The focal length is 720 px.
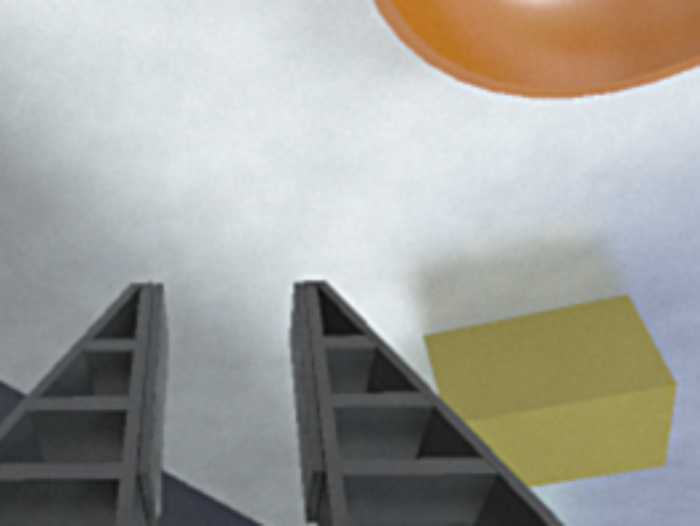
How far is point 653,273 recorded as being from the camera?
0.851 feet

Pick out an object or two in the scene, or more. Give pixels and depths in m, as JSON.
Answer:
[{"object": "block", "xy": [561, 389], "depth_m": 0.252}]

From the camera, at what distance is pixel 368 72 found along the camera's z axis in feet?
0.57

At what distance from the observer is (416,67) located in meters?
0.18

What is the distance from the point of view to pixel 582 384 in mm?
252

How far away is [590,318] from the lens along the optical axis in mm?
264

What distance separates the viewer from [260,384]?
28.5 cm
